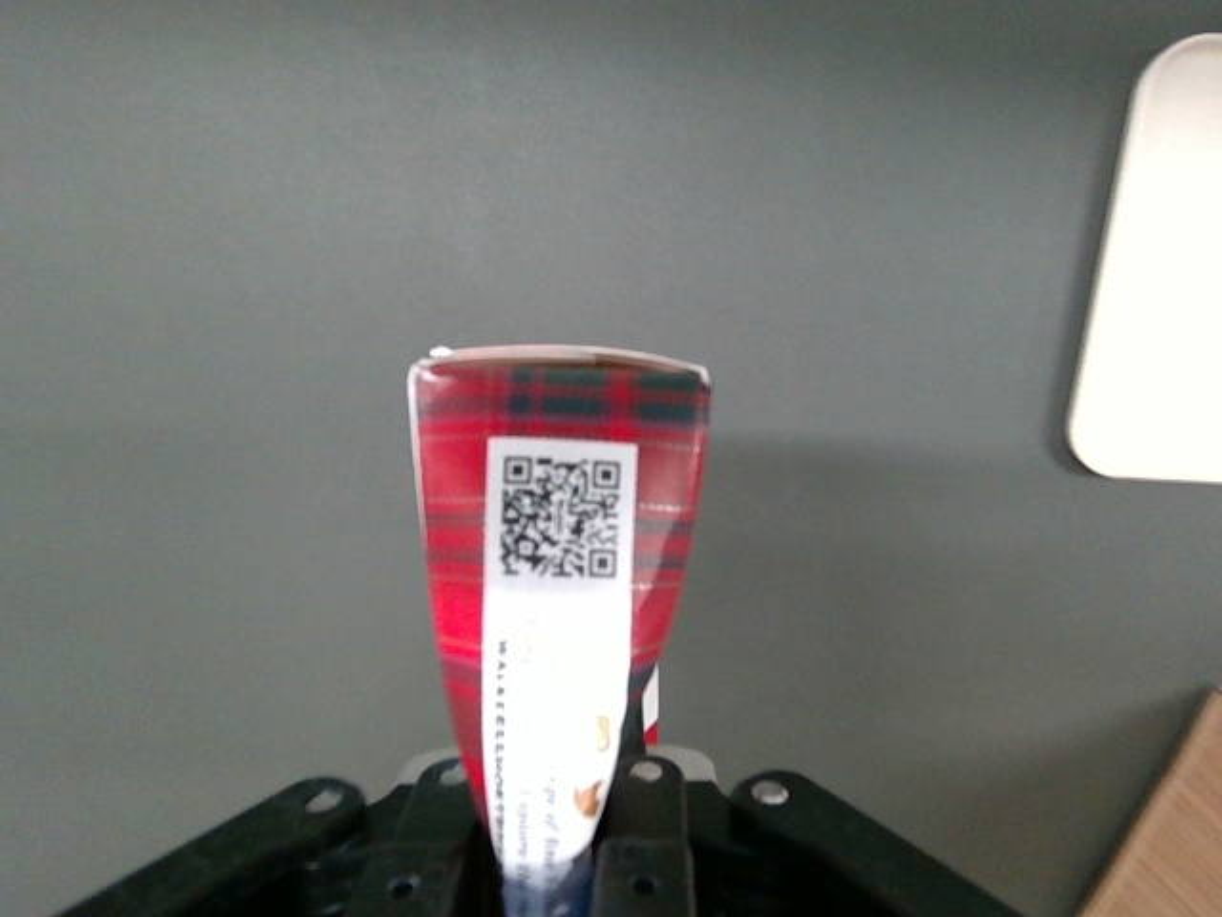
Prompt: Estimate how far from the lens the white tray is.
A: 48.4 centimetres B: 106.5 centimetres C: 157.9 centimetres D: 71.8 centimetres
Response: A

